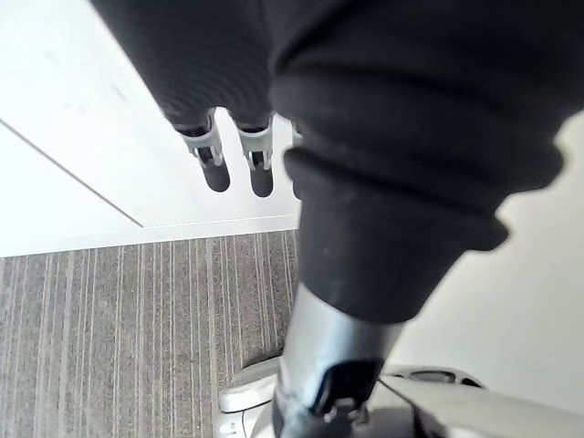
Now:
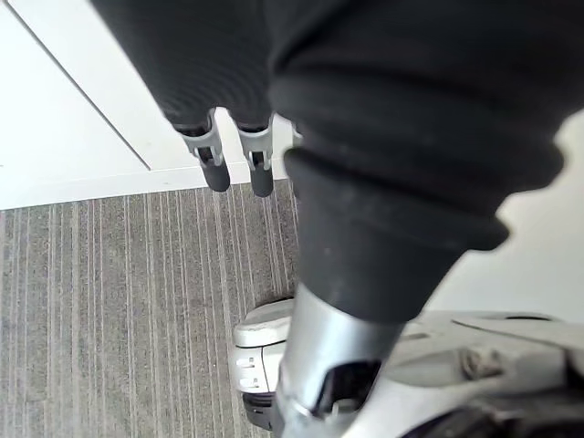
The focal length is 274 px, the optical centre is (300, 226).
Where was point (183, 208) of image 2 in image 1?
[176, 259]
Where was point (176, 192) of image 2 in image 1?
[170, 243]
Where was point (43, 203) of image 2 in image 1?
[40, 252]
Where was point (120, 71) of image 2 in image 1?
[107, 159]
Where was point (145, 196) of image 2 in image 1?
[139, 247]
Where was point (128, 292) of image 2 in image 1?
[116, 345]
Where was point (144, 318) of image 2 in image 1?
[130, 373]
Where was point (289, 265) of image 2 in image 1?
[279, 321]
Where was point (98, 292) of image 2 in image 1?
[87, 344]
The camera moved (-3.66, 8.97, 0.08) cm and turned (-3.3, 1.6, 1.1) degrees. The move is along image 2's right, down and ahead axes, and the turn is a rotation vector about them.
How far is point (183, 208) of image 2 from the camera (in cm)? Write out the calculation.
Same point in image 1: (176, 259)
Lens distortion: small
Without the rotation = (176, 259) rotated by (3.3, -1.6, -1.1) degrees = (168, 246)
Shift in y = 246 - 208 = 38 px
Pixels from centre = 246 - 226 = 20 px
Depth = (focal length * move down - pixels from centre * move ahead) / shift = (274 * 8.97 - 20 * 0.08) / 38 = (2457.78 - 1.6) / 38 = 2456.18 / 38 = 64.6 cm
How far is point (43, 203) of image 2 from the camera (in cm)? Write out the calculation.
Same point in image 1: (40, 252)
Lens distortion: small
Without the rotation = (40, 252) rotated by (3.3, -1.6, -1.1) degrees = (27, 242)
Shift in y = 242 - 203 = 39 px
Pixels from centre = 242 - 226 = 16 px
Depth = (focal length * move down - pixels from centre * move ahead) / shift = (274 * 8.97 - 16 * 0.08) / 39 = (2457.78 - 1.28) / 39 = 2456.5 / 39 = 63.0 cm
